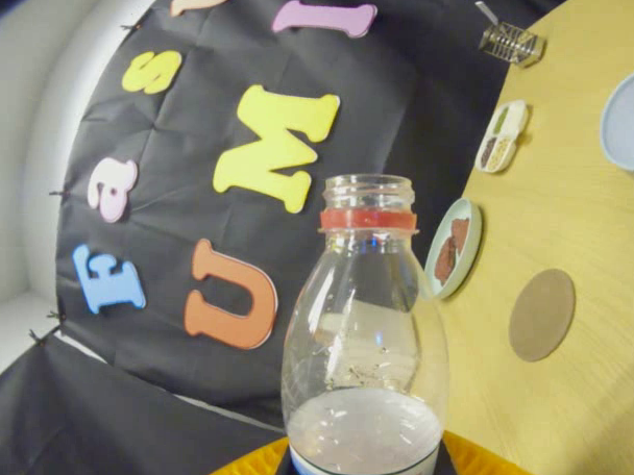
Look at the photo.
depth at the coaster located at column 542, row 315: 27.9 cm.
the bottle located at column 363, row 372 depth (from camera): 8.8 cm.
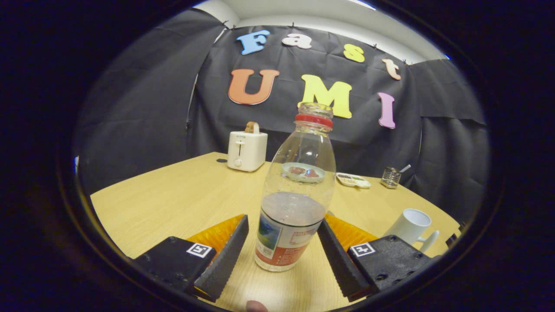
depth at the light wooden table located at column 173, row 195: 25.9 cm.
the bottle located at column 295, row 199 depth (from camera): 10.3 cm.
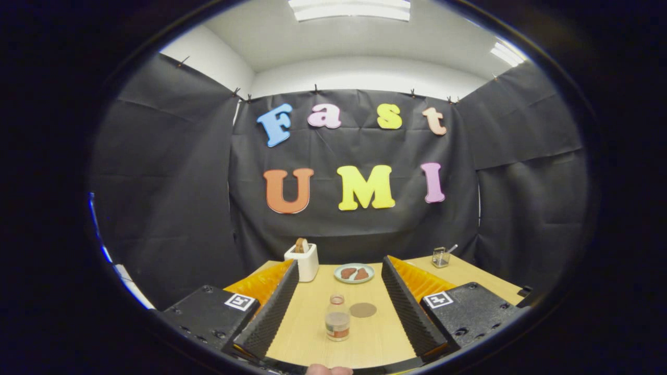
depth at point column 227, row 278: 78.9 cm.
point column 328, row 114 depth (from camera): 109.3 cm.
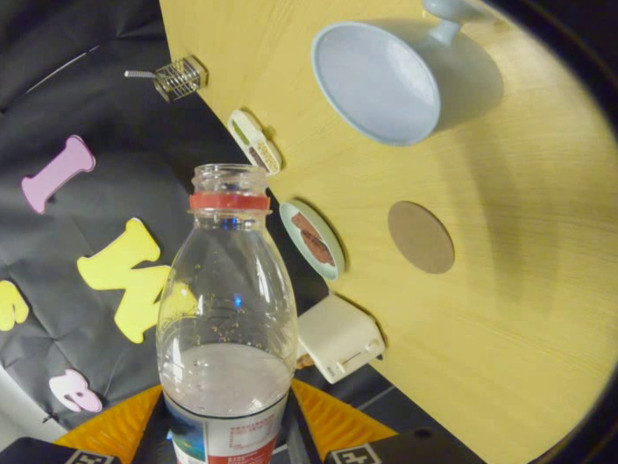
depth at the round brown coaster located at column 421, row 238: 35.3 cm.
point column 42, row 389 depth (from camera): 61.2 cm.
